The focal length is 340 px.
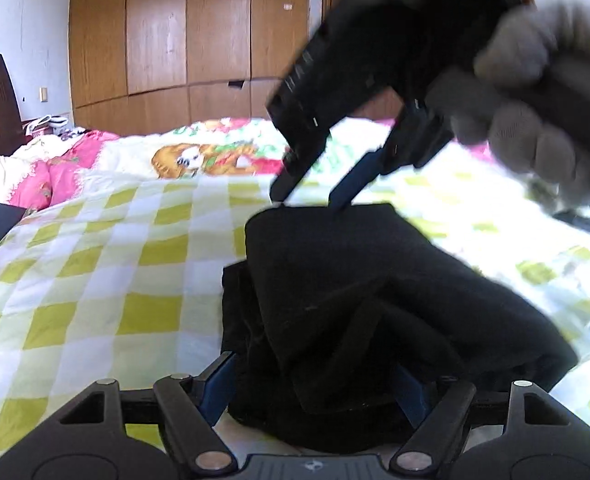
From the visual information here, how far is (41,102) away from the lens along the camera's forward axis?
143.0 centimetres

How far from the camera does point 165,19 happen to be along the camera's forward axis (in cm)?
176.9

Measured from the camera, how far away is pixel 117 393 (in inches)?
3.14

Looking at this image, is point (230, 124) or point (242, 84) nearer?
point (230, 124)

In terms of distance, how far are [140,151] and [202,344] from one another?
762 millimetres

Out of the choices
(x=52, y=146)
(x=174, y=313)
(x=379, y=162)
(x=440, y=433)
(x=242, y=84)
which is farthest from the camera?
(x=242, y=84)

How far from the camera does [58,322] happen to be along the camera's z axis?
0.852 feet

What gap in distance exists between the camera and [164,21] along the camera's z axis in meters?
1.773

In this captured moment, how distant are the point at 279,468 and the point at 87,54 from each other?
2.527 m

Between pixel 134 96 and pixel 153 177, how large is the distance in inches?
63.24

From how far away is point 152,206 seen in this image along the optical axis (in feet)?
1.641

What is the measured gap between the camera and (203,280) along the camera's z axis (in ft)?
1.068

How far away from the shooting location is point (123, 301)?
0.289 m

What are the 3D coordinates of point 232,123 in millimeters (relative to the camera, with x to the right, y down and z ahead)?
(-220, -409, 1132)

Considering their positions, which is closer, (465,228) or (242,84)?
(465,228)

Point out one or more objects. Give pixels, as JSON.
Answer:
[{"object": "folded black pants", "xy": [356, 310]}]

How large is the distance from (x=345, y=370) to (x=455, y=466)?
0.083 m

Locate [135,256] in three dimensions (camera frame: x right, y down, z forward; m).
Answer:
(-0.182, 0.016, 0.362)
